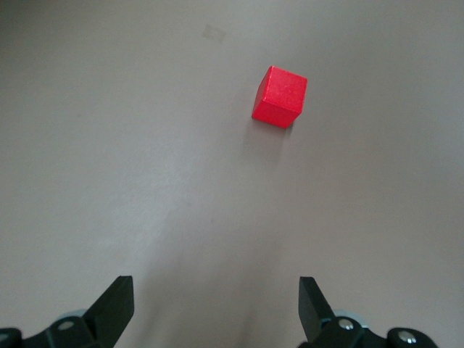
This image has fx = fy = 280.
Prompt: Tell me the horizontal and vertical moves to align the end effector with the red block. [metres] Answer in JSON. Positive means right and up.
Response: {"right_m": 0.061, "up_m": 0.133}

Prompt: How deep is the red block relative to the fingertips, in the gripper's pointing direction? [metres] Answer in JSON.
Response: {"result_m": 0.167}

